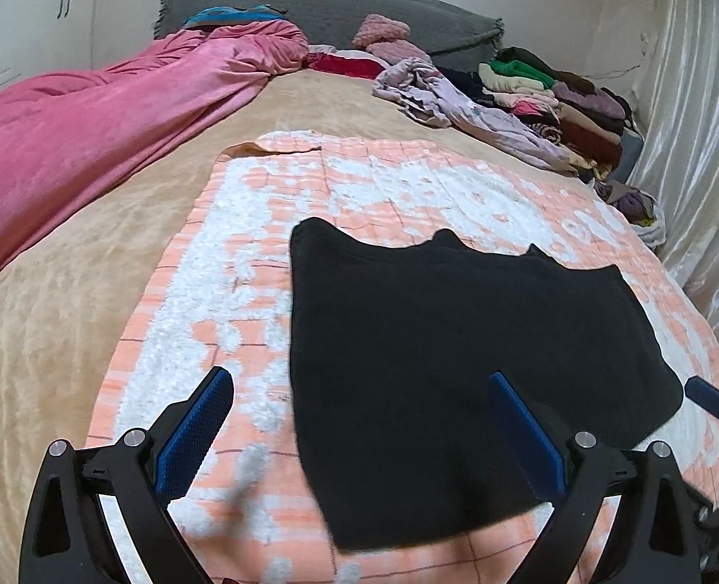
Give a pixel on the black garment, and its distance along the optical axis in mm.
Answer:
[466,357], 199 mm

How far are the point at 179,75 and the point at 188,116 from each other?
105 millimetres

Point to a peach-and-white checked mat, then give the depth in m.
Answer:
(239, 254), 0.262 m

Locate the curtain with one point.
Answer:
[713,125]

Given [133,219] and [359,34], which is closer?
[133,219]

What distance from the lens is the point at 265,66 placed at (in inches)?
32.95

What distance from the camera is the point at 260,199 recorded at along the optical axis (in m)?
0.333

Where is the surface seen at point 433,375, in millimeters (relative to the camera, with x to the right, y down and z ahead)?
(45, 51, 184)

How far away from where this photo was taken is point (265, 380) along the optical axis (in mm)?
187

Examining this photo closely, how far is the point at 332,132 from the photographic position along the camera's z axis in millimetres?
563

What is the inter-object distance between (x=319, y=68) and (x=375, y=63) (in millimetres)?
276

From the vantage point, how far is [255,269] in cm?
25.2

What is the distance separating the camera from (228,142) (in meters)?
0.466

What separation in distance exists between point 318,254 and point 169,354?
0.128m

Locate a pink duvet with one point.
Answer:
(79, 125)

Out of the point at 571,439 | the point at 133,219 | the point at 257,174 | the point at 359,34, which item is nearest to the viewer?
the point at 571,439

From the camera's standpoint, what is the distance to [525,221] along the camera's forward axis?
43.3cm

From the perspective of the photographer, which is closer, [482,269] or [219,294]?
[219,294]

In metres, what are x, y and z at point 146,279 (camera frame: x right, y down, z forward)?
(-0.178, -0.010, 0.222)

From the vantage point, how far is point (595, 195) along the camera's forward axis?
0.733 m

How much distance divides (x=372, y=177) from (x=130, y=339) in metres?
0.361
